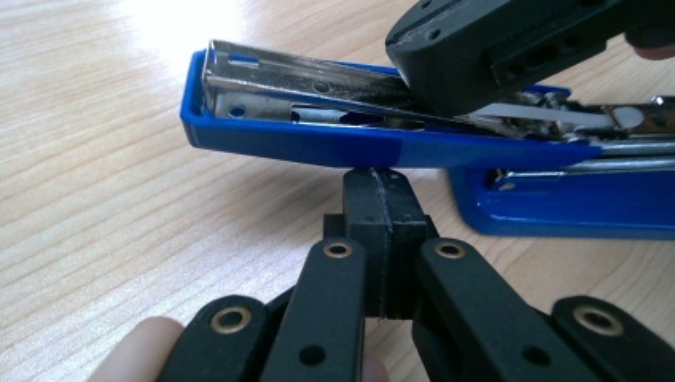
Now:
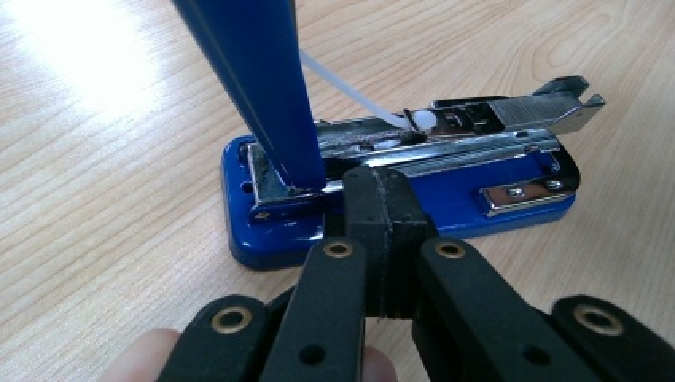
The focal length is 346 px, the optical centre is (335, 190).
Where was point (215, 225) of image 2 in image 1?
[439, 187]
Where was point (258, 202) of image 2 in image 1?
[503, 176]
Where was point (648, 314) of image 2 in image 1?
out of view
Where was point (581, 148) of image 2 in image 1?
out of view
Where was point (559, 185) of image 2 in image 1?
out of view
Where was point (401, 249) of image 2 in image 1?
on the gripper
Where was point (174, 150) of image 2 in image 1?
hidden
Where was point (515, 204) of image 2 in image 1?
out of view
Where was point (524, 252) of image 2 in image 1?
out of view
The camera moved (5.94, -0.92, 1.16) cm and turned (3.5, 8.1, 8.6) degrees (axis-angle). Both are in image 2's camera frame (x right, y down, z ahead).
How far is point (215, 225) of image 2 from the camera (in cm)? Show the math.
In image 1: (439, 187)
Lens distortion: small
With the camera's turn undone = (439, 187) rotated by (-3.5, -8.1, -8.6) degrees = (388, 196)
Disparity in x = 388 − 215 = 173 px
Pixels from centre = 388 − 335 = 53 px
Depth = (focal length × move right − pixels from centre × move ahead) / disparity = (346 × 5.94 − 53 × 1.16) / 173 = (2055.24 − 61.48) / 173 = 1993.76 / 173 = 11.5 cm
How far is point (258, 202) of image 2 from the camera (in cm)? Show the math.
In image 1: (503, 176)
Lens distortion: small
With the camera's turn undone = (503, 176) rotated by (-3.5, -8.1, -8.6) degrees = (444, 177)
Disparity in x = 444 − 258 = 186 px
Pixels from centre = 444 − 335 = 109 px
Depth = (focal length × move right − pixels from centre × move ahead) / disparity = (346 × 5.94 − 109 × 1.16) / 186 = (2055.24 − 126.44) / 186 = 1928.8 / 186 = 10.4 cm
